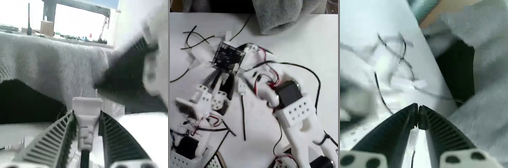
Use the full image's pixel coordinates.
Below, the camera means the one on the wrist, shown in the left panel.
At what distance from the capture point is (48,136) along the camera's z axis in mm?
97

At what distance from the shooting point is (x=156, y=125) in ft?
1.77

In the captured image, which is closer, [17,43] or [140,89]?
[140,89]

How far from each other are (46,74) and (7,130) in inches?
6.35

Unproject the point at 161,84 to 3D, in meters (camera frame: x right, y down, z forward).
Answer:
(0.049, 0.001, 0.099)

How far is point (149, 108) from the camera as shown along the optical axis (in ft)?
0.38

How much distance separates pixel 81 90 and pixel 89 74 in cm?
4.4

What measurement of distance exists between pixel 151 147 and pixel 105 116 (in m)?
0.38

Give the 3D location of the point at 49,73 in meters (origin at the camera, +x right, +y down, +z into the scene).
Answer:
(-0.082, -0.025, 0.380)

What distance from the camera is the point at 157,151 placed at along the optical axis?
0.42 m

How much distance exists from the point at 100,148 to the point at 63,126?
29.9cm

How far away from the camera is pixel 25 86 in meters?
0.43

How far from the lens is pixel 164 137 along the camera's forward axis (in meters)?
0.48

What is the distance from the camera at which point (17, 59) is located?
14.19 inches

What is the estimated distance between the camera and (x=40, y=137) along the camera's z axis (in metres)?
0.10

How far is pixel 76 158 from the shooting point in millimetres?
327

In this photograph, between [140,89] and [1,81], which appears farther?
[1,81]

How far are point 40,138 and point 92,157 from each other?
28.6 centimetres

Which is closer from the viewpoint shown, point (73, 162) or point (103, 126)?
point (103, 126)

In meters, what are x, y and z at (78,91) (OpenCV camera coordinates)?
(-0.014, 0.019, 0.386)

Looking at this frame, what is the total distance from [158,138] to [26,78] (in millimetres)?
410
